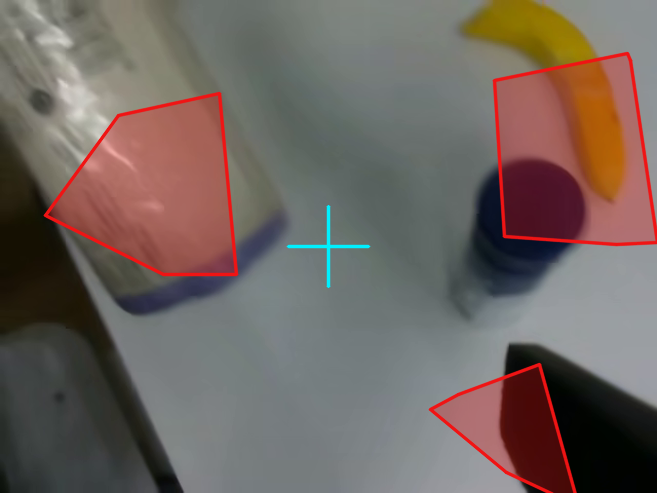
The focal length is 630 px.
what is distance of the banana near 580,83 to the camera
45.6 cm

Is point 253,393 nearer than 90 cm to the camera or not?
Yes

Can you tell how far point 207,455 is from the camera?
43.6 cm

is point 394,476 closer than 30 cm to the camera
No

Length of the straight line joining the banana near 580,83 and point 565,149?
4.7 cm

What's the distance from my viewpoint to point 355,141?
48.4 cm

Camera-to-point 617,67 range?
47.9 cm

